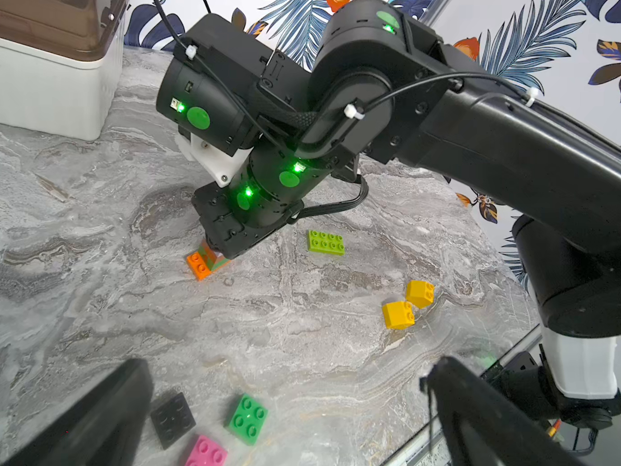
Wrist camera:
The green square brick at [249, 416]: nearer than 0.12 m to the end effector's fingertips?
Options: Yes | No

No

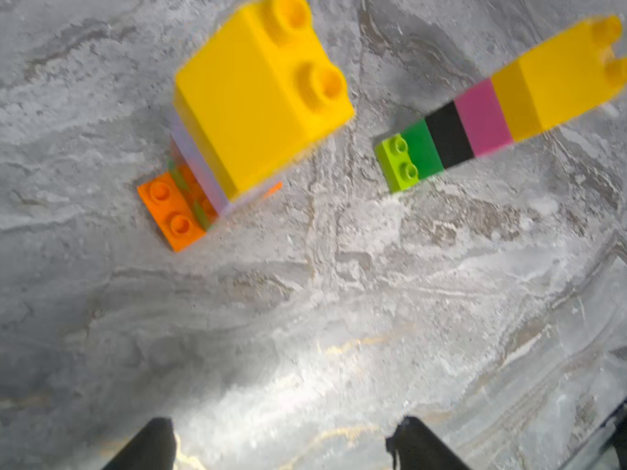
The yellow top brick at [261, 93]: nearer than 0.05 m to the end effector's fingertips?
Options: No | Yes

No

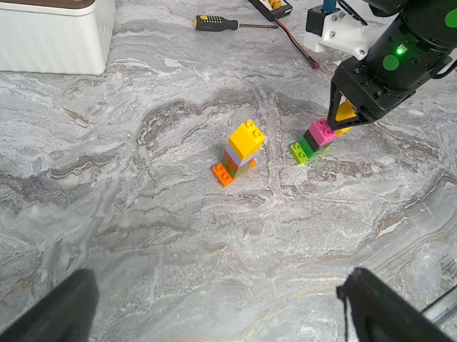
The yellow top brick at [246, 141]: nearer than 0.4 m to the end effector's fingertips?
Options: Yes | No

Yes

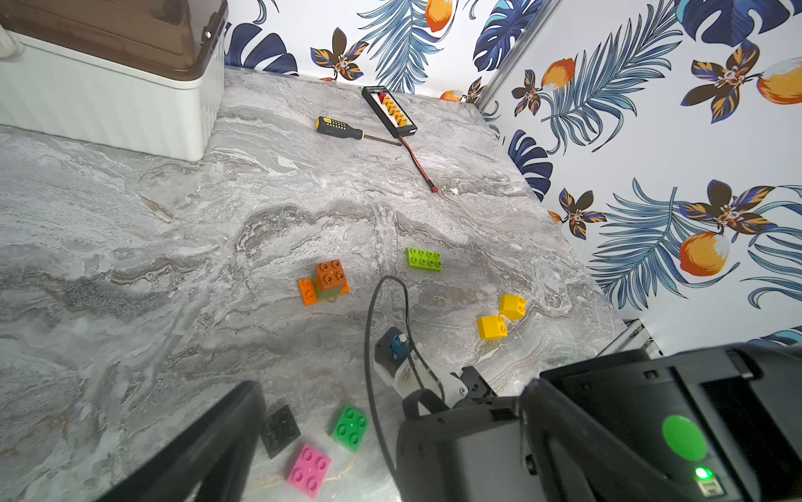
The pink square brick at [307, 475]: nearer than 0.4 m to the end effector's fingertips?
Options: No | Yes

Yes

